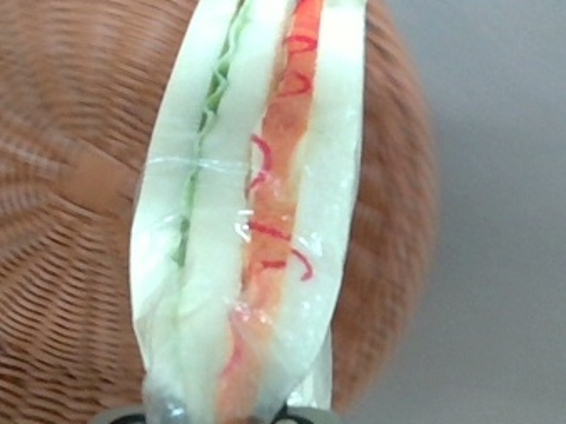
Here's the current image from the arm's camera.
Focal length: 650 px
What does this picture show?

A sandwich in clear plastic wrap is held over a brown woven basket on a grey surface.

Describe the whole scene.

A sandwich in clear wrapping, with white bread and green and orange-red filling, is in front of a round brown wicker basket. The tips of a dark gripper show at the bottom edge. The plain surface to the right is grey.

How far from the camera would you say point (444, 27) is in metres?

Roughly 0.293 meters

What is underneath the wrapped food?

A brown woven basket

